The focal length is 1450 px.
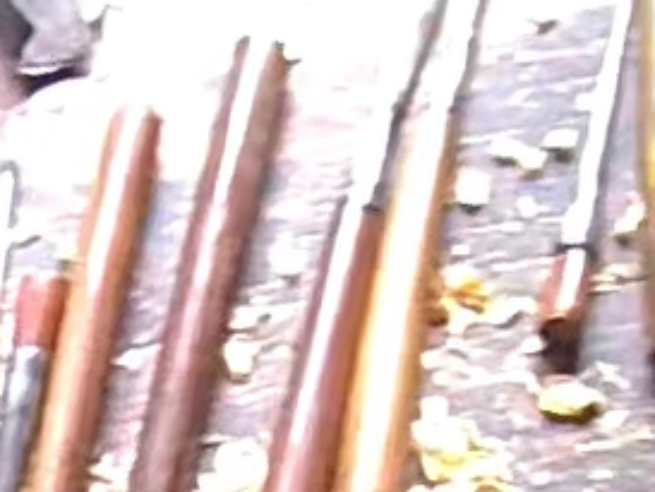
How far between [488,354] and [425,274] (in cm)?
2.9

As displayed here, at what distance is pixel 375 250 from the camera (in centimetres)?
42.0

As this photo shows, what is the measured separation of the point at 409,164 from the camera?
1.433 ft

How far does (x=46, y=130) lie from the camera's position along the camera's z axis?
44.7 centimetres

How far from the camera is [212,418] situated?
39.8 centimetres

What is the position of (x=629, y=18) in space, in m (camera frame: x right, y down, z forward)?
(0.099, -0.075, 0.483)

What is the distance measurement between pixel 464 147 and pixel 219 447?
0.127 m

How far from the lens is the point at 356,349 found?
40.1cm

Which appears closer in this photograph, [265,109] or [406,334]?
[406,334]

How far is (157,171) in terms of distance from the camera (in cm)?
44.2

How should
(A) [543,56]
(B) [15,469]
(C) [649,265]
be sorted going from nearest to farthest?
(B) [15,469] → (C) [649,265] → (A) [543,56]

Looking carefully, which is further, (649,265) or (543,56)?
(543,56)

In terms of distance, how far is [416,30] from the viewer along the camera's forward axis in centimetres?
47.7

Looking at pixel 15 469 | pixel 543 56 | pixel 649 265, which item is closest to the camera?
pixel 15 469

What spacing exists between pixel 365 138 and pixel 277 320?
0.067 meters

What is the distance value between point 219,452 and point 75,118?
0.405ft

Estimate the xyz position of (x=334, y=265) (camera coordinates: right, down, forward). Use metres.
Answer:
(0.002, 0.005, 0.417)

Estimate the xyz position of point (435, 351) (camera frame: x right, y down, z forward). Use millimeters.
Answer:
(31, 30, 417)

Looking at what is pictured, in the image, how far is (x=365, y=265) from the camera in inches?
16.41

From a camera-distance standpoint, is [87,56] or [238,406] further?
[87,56]

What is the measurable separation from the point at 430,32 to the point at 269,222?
9.1 centimetres

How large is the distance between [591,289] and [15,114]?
0.184m

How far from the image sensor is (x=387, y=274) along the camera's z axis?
0.414 meters
